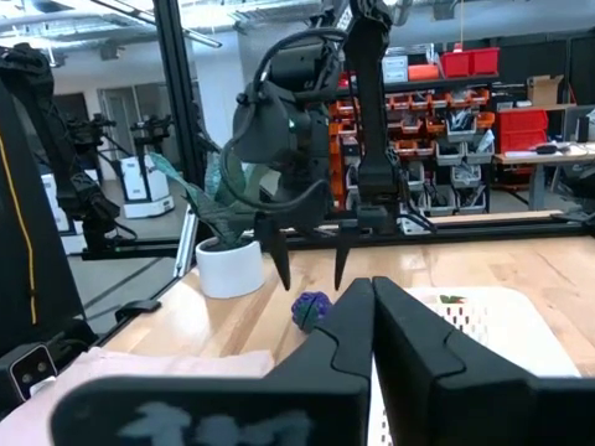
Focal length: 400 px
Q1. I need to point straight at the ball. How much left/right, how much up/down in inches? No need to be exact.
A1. The offset is 1 in left and 8 in down.

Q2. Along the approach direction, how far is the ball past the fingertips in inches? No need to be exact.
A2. The ball is 12 in ahead.

